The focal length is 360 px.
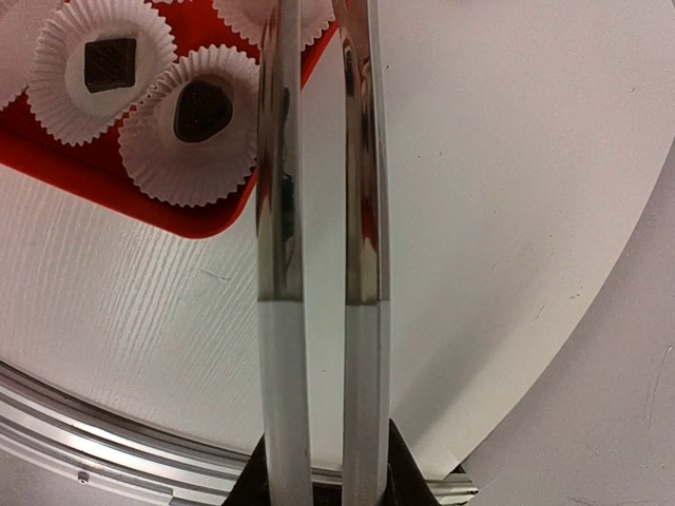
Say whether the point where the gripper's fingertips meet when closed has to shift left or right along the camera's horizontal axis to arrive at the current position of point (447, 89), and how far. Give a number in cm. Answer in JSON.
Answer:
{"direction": "right", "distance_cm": 7.7}

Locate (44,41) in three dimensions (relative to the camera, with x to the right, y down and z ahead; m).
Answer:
(-0.140, -0.104, 0.118)

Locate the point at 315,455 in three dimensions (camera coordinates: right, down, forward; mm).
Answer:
(-13, 191, 307)

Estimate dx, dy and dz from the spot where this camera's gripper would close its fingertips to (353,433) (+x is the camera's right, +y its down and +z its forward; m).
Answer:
(0.005, -0.020, -0.034)

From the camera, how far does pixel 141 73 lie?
14.5 cm

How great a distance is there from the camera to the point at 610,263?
13.36 inches

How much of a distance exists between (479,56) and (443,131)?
0.062 meters

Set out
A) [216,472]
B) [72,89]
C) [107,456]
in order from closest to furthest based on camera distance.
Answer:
[72,89]
[107,456]
[216,472]

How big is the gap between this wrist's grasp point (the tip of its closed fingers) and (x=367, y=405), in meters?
0.044

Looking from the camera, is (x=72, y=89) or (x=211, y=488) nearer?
(x=72, y=89)

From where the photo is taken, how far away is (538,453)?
35.5cm

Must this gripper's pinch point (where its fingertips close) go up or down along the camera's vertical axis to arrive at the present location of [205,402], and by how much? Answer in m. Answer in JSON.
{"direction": "down", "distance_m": 0.061}

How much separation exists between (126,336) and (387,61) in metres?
0.241

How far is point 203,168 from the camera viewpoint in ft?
0.564

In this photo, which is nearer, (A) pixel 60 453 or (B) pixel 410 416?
(A) pixel 60 453

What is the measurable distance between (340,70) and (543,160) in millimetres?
183

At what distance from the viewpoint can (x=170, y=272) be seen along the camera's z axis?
205 millimetres

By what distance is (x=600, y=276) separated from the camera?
0.342 m

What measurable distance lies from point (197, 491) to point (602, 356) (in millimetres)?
465

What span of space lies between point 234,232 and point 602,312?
1.377 ft

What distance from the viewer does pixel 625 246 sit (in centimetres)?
33.9

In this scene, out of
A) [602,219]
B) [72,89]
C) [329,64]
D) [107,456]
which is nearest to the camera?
[72,89]

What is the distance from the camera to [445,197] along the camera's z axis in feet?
0.790

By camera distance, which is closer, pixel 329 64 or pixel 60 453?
pixel 329 64

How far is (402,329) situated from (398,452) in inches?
8.49

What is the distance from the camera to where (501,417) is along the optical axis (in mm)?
386

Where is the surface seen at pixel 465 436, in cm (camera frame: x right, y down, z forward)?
(16.2, 21.9, 37.5)
